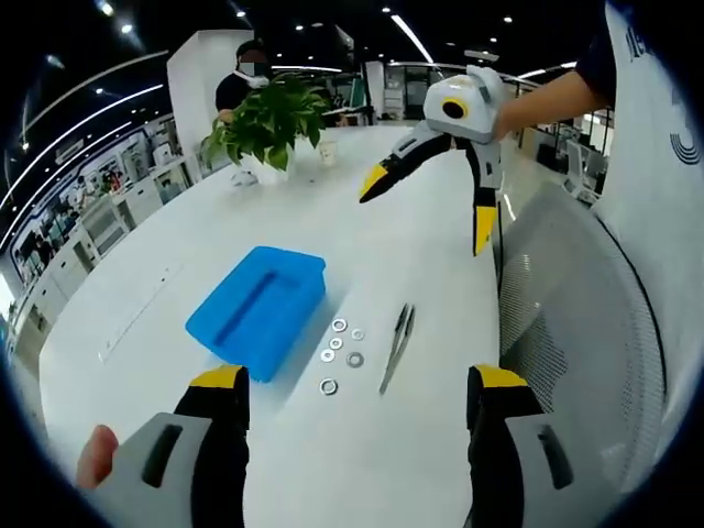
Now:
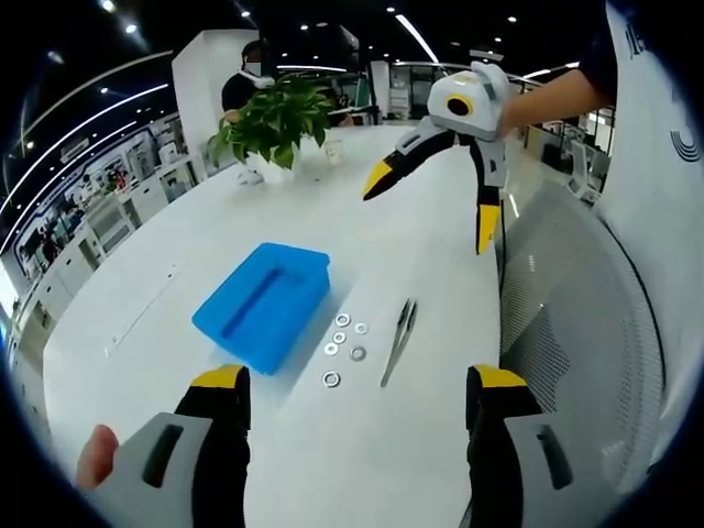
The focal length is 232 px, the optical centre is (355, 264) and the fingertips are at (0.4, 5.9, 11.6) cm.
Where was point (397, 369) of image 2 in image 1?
[395, 376]
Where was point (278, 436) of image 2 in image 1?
[277, 439]
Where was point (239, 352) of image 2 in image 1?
[233, 359]
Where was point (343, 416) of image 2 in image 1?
[341, 423]
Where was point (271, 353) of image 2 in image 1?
[266, 359]
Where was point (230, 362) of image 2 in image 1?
[227, 364]
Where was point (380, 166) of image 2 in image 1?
[376, 169]
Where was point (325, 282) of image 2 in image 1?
[320, 286]
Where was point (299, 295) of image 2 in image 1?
[295, 299]
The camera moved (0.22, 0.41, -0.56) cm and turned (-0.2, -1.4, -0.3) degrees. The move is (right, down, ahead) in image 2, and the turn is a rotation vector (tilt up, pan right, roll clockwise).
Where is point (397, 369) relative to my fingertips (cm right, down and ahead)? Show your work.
Same point in image 1: (395, 376)
Lens distortion: small
Without the rotation = (395, 376) rotated by (0.2, 1.4, 0.3) degrees = (400, 376)
Shift in y = 376 − 369 = 7 px, too small to triangulate
Depth by eye ≈ 22.8 cm
Right of the camera ≈ 4.4 cm
Down from the camera ≈ 11.3 cm
From the fingertips = (right, down, depth) − fingertips = (4.4, 11.3, 22.8) − (0.4, 5.9, 11.6) = (4.0, 5.4, 11.2) cm
Is that point where the fingertips would close? no
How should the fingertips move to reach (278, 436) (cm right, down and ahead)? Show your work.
Same point in image 1: (277, 439)
Lens distortion: too large to triangulate
Depth by eye ≈ 17.6 cm
Right of the camera ≈ -7.7 cm
Down from the camera ≈ 17.2 cm
From the fingertips = (right, down, depth) − fingertips = (-7.7, 17.2, 17.6) − (0.4, 5.9, 11.6) = (-8.1, 11.3, 6.0) cm
Is that point where the fingertips would close? no
